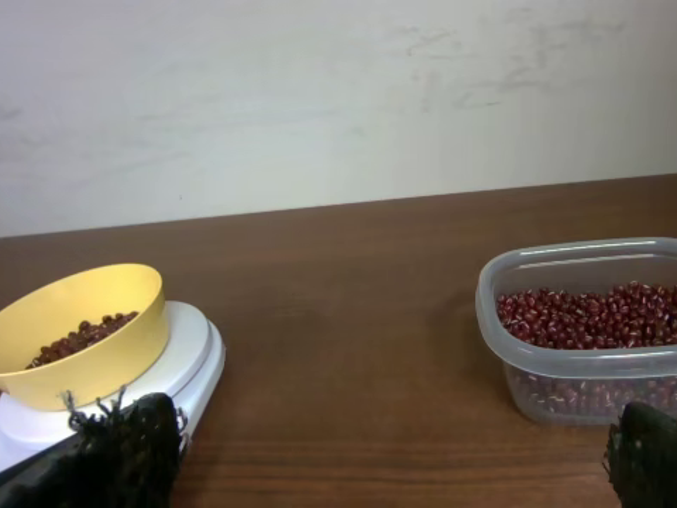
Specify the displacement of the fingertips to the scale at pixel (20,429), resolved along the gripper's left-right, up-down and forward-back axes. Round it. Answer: 0.24 meters to the left, 0.15 meters down, 0.14 meters forward
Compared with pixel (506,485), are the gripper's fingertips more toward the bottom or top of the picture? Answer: top
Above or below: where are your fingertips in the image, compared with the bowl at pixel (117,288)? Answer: below
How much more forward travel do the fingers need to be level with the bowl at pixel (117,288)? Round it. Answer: 0.25 meters
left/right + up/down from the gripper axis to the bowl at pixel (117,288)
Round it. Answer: 0.23 meters to the left, 0.11 meters down
